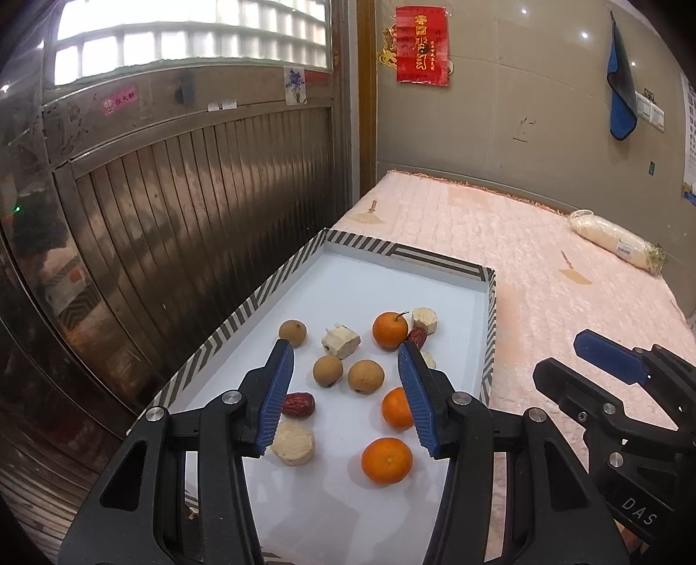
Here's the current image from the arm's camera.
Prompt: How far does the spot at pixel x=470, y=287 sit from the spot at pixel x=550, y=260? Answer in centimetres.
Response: Roughly 21.2 cm.

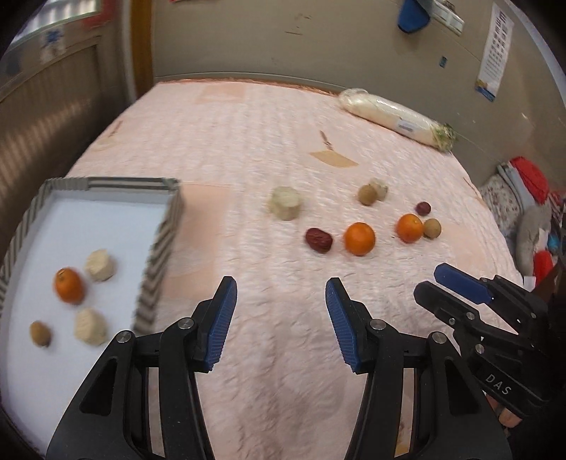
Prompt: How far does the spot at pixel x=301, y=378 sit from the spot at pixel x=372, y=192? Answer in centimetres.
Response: Roughly 21.4 cm.

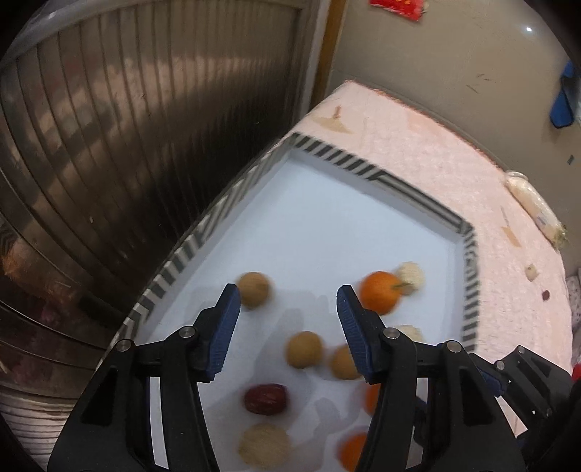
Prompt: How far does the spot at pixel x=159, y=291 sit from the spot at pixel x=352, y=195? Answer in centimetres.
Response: Roughly 19.2 cm.

